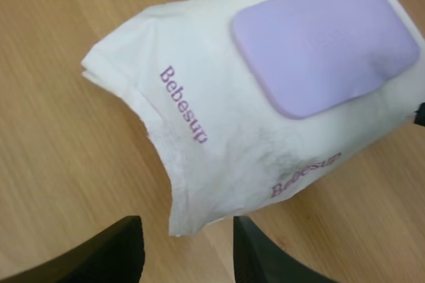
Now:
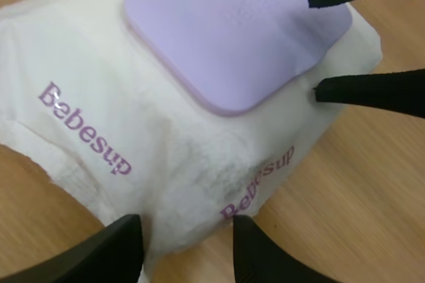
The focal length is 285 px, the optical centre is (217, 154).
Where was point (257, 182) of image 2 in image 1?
[303, 174]
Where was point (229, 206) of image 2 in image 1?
[278, 185]
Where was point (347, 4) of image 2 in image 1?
[420, 40]
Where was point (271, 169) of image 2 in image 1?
[317, 166]
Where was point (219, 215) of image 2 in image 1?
[270, 190]
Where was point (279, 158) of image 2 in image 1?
[325, 159]
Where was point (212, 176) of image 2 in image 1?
[271, 161]
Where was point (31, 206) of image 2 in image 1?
[131, 153]
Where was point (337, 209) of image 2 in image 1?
[366, 216]
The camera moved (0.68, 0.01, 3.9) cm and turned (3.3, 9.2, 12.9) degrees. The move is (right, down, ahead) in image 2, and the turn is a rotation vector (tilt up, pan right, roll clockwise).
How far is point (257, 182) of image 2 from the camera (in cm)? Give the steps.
In image 1: (303, 174)
Lens distortion: small
Without the rotation = (303, 174) rotated by (-3.3, -9.2, -12.9) degrees = (260, 175)
Parallax in y = 175 − 182 = -7 px, too small to triangulate
Estimated depth ≈ 12.2 cm
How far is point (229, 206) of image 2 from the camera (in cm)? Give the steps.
In image 1: (278, 185)
Lens distortion: small
Without the rotation = (278, 185) rotated by (-3.3, -9.2, -12.9) degrees = (239, 192)
Parallax in y = 192 − 206 = -14 px
Pixels from centre = 192 − 154 = 38 px
Depth = (focal length × move down − pixels from centre × move ahead) / parallax = (285 × 0.01 − 38 × 3.9) / (-14) = (2.85 − 148.2) / (-14) = -145.35 / (-14) = 10.4 cm
